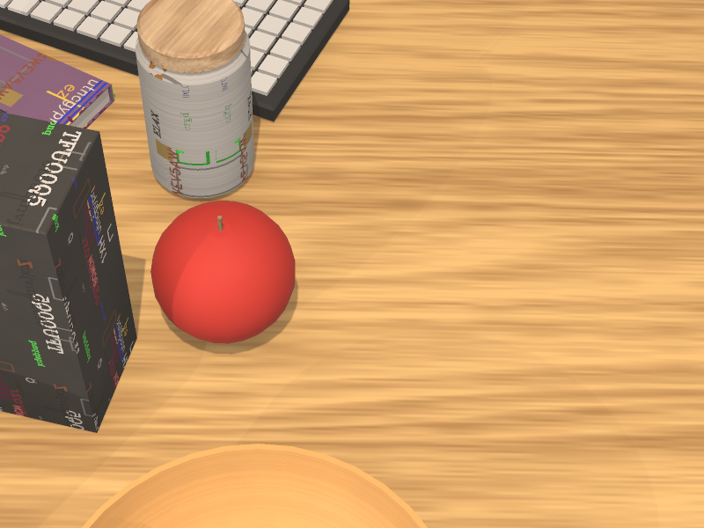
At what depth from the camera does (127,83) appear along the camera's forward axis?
831 millimetres

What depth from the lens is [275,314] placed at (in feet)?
2.196

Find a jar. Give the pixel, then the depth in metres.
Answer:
(196, 94), 0.689 metres

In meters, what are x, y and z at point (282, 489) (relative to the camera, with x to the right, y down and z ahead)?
(-0.035, 0.116, 0.610)

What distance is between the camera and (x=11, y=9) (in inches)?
33.51

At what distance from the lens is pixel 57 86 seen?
0.803 m

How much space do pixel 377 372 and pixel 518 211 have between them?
0.157 m

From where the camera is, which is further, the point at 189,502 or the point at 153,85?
the point at 153,85

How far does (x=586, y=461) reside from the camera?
65.9 cm

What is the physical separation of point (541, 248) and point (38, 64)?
0.364 m

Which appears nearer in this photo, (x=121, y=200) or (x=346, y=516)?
(x=346, y=516)

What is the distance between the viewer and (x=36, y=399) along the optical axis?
64.3cm

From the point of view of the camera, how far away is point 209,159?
734 mm

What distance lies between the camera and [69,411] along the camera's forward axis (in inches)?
25.39

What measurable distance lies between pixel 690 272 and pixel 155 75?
13.78 inches

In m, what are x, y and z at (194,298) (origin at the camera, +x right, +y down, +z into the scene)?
(-0.086, 0.019, 0.647)

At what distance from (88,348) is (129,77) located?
28.3 centimetres

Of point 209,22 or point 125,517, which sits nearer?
point 125,517
